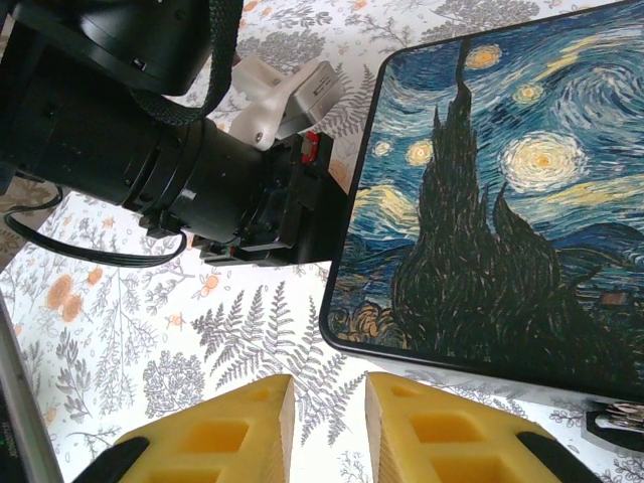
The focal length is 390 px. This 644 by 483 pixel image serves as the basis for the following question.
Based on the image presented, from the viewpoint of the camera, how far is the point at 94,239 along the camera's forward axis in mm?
447

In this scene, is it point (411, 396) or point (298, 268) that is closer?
point (411, 396)

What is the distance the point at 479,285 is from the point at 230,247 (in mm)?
133

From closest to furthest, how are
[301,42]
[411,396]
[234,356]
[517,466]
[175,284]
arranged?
[517,466], [411,396], [234,356], [175,284], [301,42]

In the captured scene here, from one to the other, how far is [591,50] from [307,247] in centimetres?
16.4

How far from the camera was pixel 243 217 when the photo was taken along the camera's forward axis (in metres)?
0.20

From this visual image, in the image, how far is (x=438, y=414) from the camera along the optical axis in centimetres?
7.1

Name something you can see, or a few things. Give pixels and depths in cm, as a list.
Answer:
- padlock (616, 419): 14.1 cm

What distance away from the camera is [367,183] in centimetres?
19.8

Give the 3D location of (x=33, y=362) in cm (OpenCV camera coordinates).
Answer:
(-29.7, 12.4, 39.7)

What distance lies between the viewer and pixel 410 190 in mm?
185

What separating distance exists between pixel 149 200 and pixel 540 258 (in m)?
0.16

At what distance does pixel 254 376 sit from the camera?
0.28 meters

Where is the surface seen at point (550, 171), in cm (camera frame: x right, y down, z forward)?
(9.2, -2.8, 15.9)

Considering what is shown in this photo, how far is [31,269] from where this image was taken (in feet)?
1.58

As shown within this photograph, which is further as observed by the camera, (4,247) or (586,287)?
(4,247)

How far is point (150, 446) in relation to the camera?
62 millimetres

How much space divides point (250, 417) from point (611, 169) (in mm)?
158
